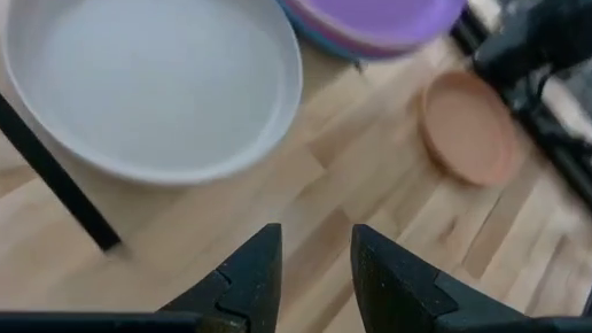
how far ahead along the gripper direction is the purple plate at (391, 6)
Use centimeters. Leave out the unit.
26.3
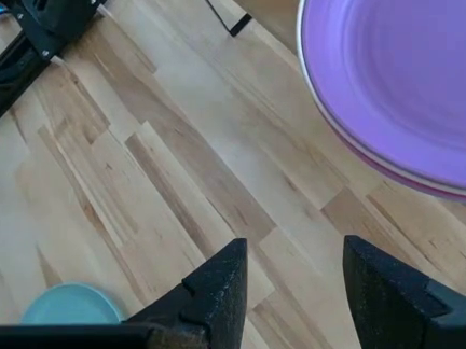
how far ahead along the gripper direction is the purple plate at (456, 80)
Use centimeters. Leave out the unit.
9.1
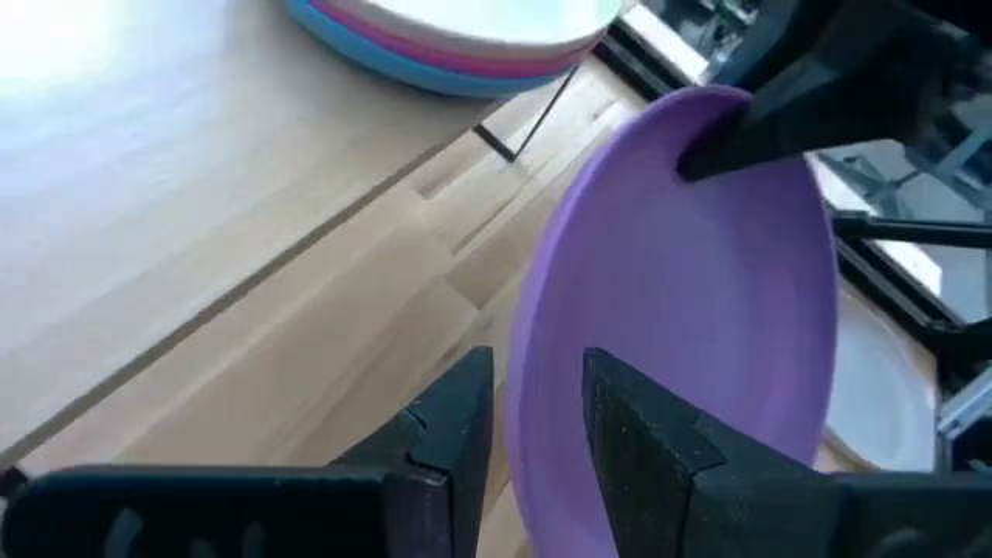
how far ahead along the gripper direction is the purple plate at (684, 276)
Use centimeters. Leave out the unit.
10.5
